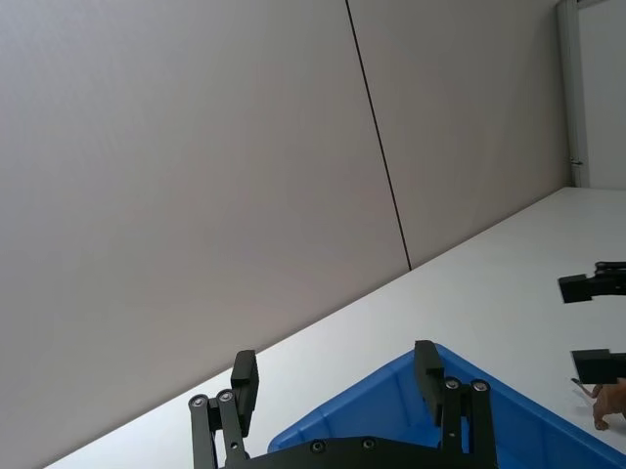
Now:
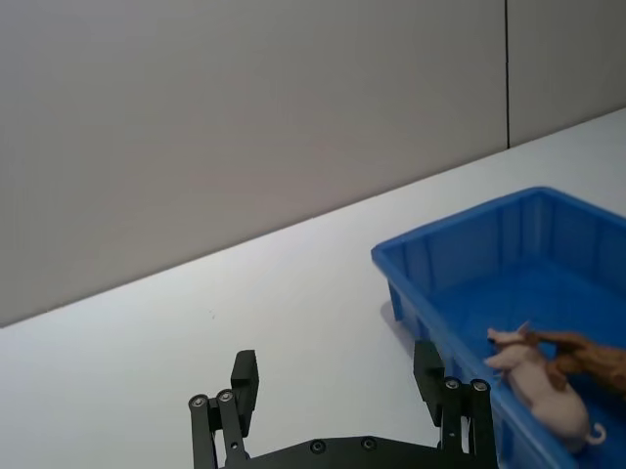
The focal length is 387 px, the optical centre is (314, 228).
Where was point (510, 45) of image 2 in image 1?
[393, 182]
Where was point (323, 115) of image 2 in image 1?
[223, 269]
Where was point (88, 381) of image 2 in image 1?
out of view
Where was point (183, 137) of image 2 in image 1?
[68, 316]
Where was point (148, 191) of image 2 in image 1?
[25, 381]
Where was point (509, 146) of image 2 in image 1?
[410, 267]
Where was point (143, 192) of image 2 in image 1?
[19, 385]
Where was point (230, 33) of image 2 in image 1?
[116, 207]
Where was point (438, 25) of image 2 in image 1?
[326, 174]
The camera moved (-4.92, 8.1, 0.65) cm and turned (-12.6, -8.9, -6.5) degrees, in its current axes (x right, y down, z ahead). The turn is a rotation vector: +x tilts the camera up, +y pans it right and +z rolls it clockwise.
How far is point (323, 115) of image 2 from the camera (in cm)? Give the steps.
Match in image 1: (223, 269)
Lens distortion: small
With the camera's turn undone = (223, 269) rotated by (12.6, 8.9, 6.5) degrees = (285, 177)
Parallax in y = 177 − 115 = 62 px
Pixels from centre = 177 − 228 = -51 px
Depth = (focal length × move down − pixels from centre × move ahead) ÷ parallax = (387 × 8.1 − (-51) × 0.65) ÷ 62 = (3134.7 − (-33.15)) ÷ 62 = 3167.85 ÷ 62 = 51.1 cm
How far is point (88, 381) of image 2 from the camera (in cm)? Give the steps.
Match in image 1: out of view, so can't triangulate
Depth ≈ 35.3 cm
